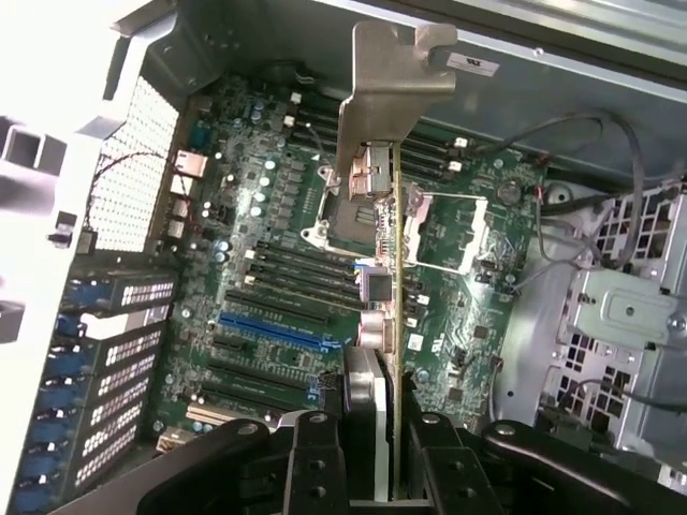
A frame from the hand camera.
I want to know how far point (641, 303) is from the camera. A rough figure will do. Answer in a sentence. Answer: Point (641, 303) appears at a camera distance of 12 inches.
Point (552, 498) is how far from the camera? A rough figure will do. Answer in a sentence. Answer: The estimated depth of point (552, 498) from the camera is 4 inches.
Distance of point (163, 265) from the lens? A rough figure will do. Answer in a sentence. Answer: In camera coordinates, point (163, 265) has a depth of 14 inches.
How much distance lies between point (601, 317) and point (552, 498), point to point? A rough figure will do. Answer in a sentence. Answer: The distance of point (601, 317) from point (552, 498) is about 10 inches.
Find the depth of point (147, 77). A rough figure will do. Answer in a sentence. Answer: Relative to the camera, point (147, 77) sits at a depth of 10 inches.
